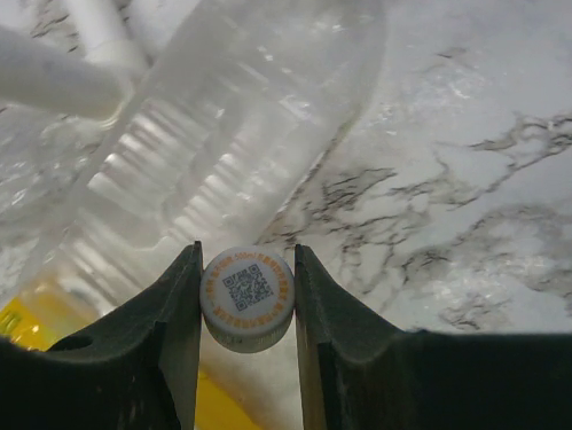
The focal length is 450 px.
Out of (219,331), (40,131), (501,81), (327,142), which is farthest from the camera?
(40,131)

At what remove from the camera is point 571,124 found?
8.81 inches

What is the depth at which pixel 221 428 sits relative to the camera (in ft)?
0.748

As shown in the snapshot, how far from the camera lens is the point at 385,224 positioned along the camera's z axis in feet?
0.795

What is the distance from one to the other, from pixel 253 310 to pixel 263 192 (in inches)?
2.40

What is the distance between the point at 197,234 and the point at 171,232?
0.44 inches

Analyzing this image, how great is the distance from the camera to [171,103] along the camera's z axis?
0.187 meters

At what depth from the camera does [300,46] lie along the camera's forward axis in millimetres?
176

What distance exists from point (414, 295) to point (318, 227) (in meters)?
0.062

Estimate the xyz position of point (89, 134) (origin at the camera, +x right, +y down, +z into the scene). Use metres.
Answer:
(-0.119, -0.049, 0.267)

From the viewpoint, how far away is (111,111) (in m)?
0.207

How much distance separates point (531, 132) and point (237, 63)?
15.2 centimetres

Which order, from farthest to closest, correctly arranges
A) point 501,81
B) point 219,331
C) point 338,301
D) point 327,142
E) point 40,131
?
1. point 40,131
2. point 501,81
3. point 327,142
4. point 219,331
5. point 338,301

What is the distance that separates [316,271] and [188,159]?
0.290 ft

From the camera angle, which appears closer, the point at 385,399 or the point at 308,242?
the point at 385,399

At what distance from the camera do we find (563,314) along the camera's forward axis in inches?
9.10

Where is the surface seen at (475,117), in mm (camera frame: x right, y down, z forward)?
(97, -50, 231)

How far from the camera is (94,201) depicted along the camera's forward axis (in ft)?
0.627

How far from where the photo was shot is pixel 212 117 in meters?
0.182

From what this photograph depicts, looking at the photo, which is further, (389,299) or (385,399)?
(389,299)

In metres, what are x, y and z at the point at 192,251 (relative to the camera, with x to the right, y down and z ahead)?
(-0.029, 0.011, 0.140)

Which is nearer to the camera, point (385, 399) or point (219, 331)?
point (385, 399)

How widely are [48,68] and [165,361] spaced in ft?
0.411
